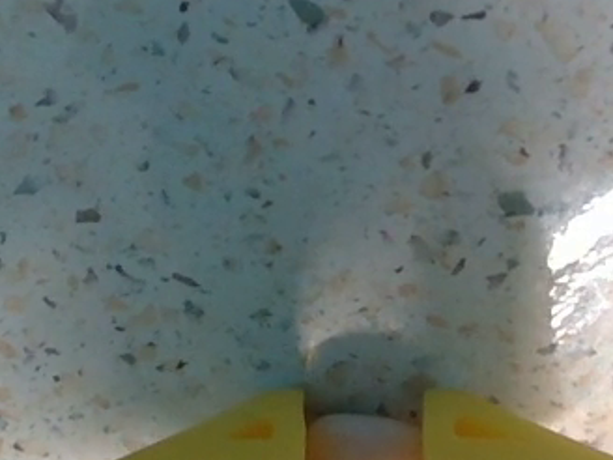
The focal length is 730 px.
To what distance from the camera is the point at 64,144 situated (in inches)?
3.22

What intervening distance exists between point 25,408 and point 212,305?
1.18 inches

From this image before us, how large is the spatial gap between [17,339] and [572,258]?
6.8 cm

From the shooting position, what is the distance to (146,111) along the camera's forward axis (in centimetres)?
7.9

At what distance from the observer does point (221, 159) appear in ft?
0.27

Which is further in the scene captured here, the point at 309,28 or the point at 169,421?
the point at 169,421

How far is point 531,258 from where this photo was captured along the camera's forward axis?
84mm

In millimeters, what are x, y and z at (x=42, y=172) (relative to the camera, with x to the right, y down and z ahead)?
(-30, -7, 84)

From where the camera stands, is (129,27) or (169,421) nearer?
(129,27)

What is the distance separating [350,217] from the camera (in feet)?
0.27

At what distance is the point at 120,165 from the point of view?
0.08 meters

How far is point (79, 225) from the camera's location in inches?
3.40

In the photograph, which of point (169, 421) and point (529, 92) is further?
point (169, 421)

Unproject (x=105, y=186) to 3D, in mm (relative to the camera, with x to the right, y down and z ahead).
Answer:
(-23, -5, 84)

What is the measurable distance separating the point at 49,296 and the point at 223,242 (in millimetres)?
23

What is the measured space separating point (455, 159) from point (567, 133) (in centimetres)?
1.2

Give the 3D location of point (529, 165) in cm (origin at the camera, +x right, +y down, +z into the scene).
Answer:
(2.5, -0.7, 7.9)

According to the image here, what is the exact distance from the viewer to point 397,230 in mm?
84

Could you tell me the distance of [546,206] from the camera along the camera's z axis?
81 mm

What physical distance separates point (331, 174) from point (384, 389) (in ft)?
0.10
